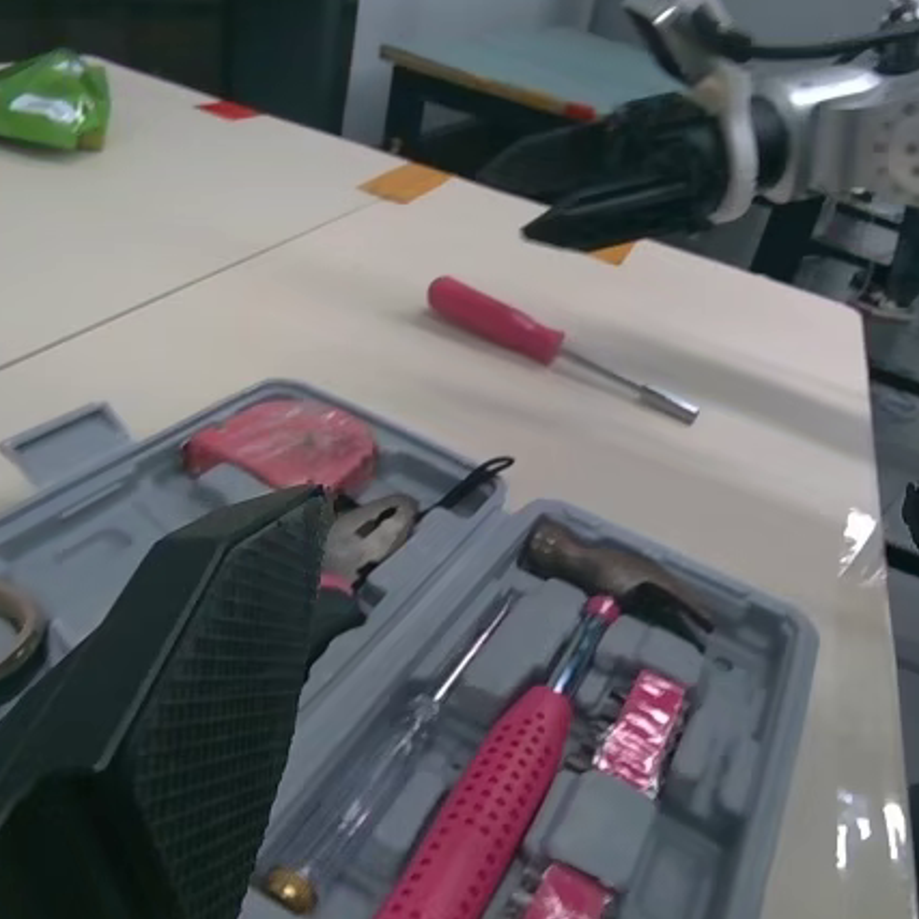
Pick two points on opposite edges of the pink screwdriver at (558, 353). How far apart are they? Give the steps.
True span ≈ 17.0 cm
Edges: (428, 288), (694, 421)
Span in pixels = √((694 − 428)² + (421 − 288)²) = 297 px
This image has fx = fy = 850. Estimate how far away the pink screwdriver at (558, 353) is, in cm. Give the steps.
Depth = focal length × true span / span in pixels = 850 × 17.0 / 297 = 48.7 cm
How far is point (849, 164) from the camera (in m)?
0.39
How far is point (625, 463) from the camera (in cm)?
41.3
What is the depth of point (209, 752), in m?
0.07
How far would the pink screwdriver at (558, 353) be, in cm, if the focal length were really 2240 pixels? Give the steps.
Depth = focal length × true span / span in pixels = 2240 × 17.0 / 297 = 128.2 cm
